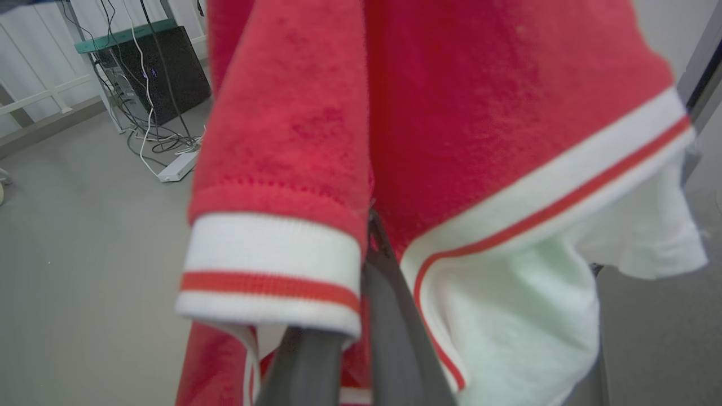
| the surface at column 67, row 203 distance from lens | 113.1 centimetres. |
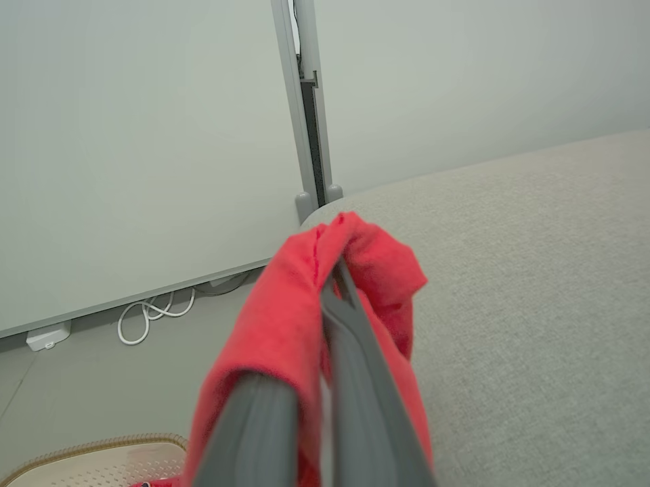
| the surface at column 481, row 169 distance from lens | 51.8 centimetres. |
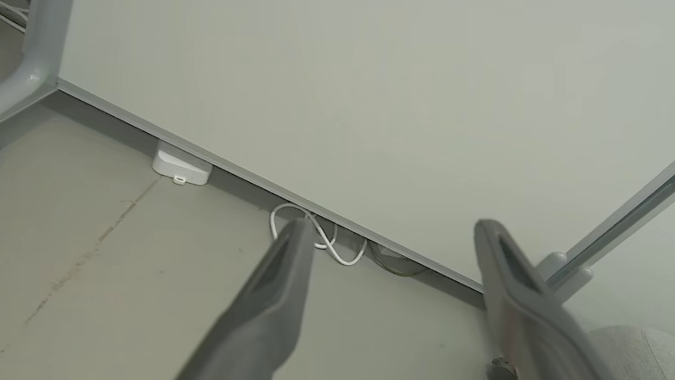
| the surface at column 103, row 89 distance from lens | 75.2 centimetres. |
